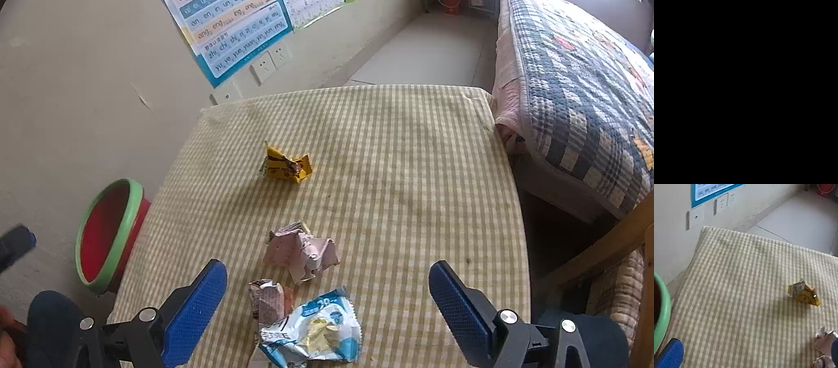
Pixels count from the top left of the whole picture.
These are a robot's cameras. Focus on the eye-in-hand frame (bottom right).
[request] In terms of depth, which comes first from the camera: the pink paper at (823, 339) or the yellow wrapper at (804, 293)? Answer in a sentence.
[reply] Of the pink paper at (823, 339) and the yellow wrapper at (804, 293), nearest the camera position is the pink paper.
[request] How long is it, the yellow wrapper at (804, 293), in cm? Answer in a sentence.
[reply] The true length of the yellow wrapper at (804, 293), not its pixel size, is 7.8 centimeters.
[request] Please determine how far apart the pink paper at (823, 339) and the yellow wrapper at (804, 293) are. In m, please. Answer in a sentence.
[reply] In the real scene, the pink paper at (823, 339) and the yellow wrapper at (804, 293) are separated by 0.107 meters, point to point.
